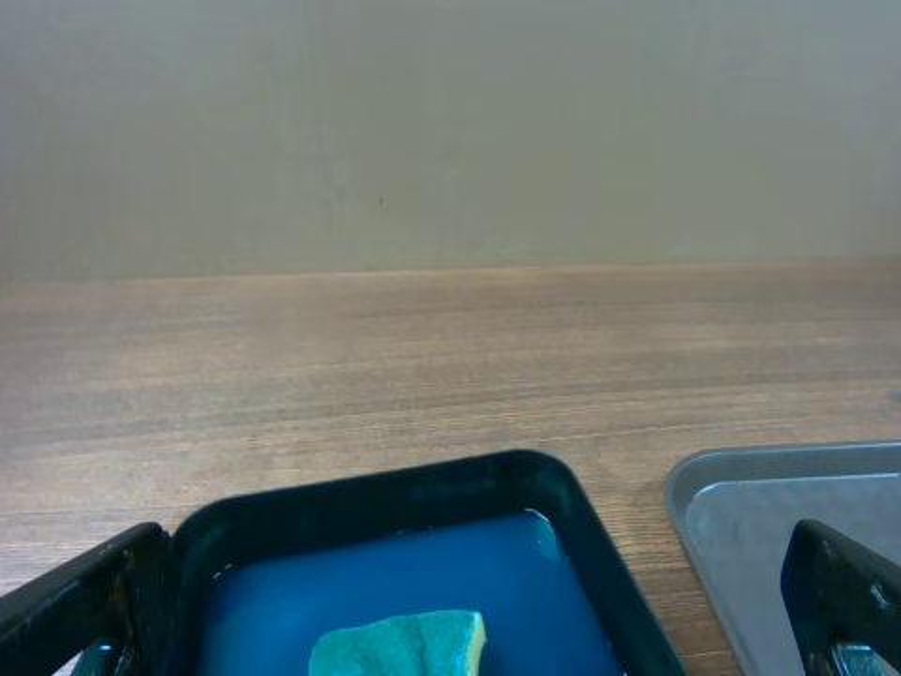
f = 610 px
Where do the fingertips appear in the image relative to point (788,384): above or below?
The fingertips appear below point (788,384) in the image.
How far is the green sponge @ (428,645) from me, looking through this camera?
Somewhere near 0.230 m.
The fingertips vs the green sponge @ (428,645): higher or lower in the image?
In the image, the fingertips appear higher than the green sponge @ (428,645).
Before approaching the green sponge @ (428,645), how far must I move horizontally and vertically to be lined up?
Shift 0.020 m left and 0.133 m down.
